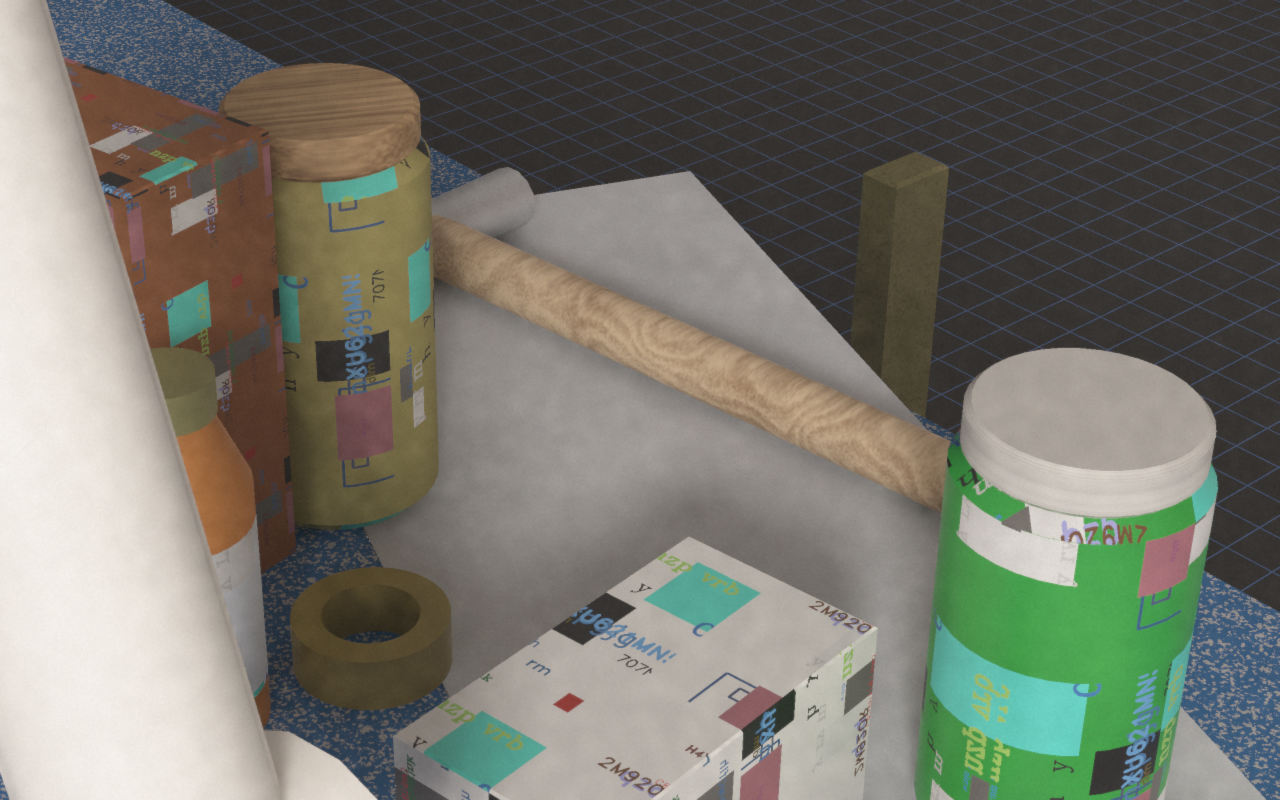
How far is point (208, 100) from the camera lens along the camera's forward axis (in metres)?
1.160

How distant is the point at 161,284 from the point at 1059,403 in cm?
27.6

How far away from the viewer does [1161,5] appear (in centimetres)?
371.1

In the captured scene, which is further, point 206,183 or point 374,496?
point 374,496

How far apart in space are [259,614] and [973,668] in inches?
8.65

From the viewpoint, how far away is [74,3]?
1.261 metres

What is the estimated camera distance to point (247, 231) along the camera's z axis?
29.94 inches

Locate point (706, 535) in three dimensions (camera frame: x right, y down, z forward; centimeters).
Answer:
(2.4, 4.8, 84.9)

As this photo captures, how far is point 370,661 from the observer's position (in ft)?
2.468

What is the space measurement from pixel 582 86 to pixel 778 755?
278.9cm

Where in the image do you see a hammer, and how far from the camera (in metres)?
(672,344), 0.919 metres

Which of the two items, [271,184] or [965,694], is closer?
[965,694]

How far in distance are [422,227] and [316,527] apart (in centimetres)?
11.7

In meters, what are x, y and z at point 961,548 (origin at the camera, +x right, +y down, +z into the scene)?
(0.088, 0.041, 0.659)

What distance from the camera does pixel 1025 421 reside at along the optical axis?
0.647 metres

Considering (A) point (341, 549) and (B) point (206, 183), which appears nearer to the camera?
(B) point (206, 183)

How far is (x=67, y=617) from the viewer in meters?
0.417

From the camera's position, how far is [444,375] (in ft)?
3.085

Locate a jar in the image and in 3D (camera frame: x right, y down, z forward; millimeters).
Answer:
(351, 286), at (-95, -37, 792)
